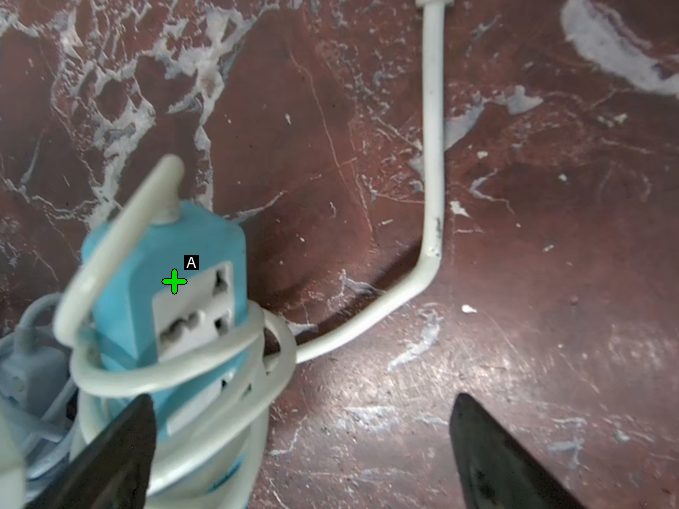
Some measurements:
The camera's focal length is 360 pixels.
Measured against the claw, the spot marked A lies left.
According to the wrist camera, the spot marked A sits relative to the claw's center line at 1.3 cm up.
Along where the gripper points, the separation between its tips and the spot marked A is 3.5 cm.
